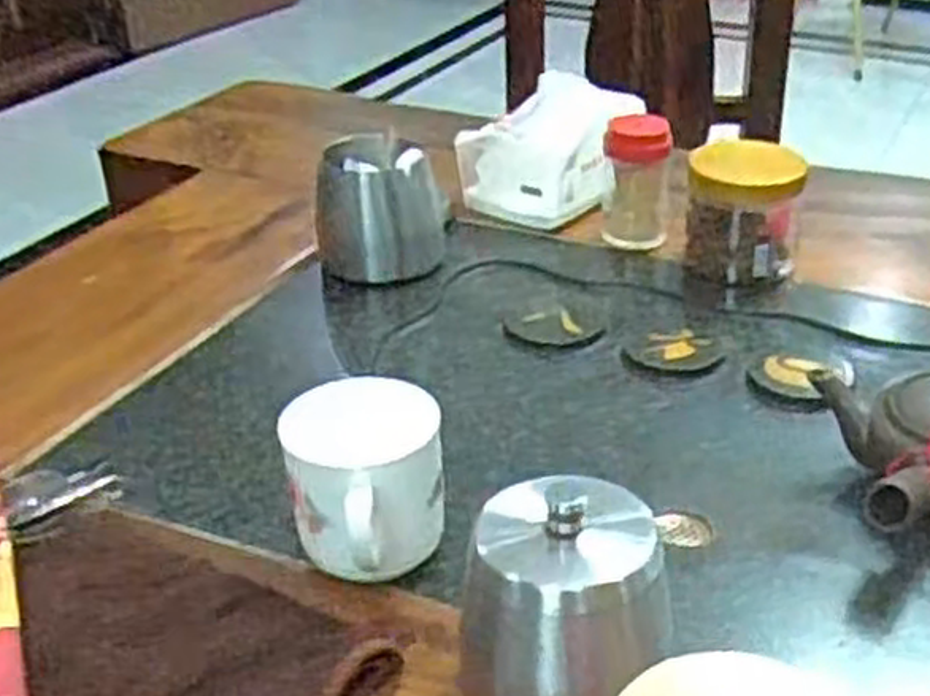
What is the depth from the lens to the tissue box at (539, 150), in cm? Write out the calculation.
Edges: (465, 206), (644, 101)
Physical size across the line of sight ≈ 16.4 cm
Size in pixels = √((644 - 465)² + (206 - 101)²) = 208 px
Focal length ≈ 1160 px
Depth = focal length · physical size / size in pixels = 1160 · 16.4 / 208 = 91.5 cm
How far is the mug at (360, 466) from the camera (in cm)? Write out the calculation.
Edges: (360, 375), (360, 582)
Physical size across the line of sight ≈ 9.9 cm
Size in pixels = 582 - 375 = 207 px
Depth = focal length · physical size / size in pixels = 1160 · 9.9 / 207 = 55.5 cm
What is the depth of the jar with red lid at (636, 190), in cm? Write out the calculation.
Edges: (639, 114), (635, 251)
Physical size across the line of sight ≈ 10.5 cm
Size in pixels = √((639 - 635)² + (251 - 114)²) = 137 px
Depth = focal length · physical size / size in pixels = 1160 · 10.5 / 137 = 88.9 cm
